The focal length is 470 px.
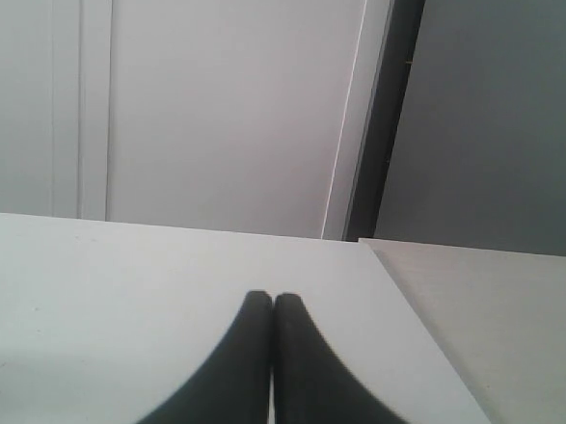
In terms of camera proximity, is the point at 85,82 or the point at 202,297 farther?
the point at 85,82

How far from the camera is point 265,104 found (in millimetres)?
862

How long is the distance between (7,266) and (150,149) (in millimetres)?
386

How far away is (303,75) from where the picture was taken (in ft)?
2.79

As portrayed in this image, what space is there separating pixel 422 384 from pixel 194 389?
42.1 centimetres

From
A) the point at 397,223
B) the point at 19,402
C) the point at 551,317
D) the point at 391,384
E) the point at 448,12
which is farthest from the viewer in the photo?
the point at 397,223

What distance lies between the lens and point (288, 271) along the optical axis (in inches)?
24.20

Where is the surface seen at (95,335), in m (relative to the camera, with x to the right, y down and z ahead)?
(-0.173, 0.115, 0.443)

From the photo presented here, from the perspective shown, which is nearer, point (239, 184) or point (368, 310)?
point (368, 310)

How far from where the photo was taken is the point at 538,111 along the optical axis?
2.928ft

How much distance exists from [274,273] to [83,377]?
266mm

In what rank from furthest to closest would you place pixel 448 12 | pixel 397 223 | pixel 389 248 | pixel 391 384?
pixel 397 223 → pixel 448 12 → pixel 389 248 → pixel 391 384

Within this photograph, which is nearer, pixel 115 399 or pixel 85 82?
pixel 115 399

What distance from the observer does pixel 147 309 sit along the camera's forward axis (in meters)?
0.49

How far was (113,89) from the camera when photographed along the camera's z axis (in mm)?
832

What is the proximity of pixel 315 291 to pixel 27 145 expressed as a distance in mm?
613

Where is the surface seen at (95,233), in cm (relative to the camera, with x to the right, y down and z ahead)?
(-25.4, 2.9, 64.4)

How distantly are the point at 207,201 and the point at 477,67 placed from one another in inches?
21.85

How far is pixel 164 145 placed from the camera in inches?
34.37

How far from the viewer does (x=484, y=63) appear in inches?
33.97

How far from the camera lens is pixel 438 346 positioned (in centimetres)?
50.6

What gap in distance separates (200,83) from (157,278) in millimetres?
419

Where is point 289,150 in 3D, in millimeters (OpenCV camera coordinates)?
(13, -116, 895)
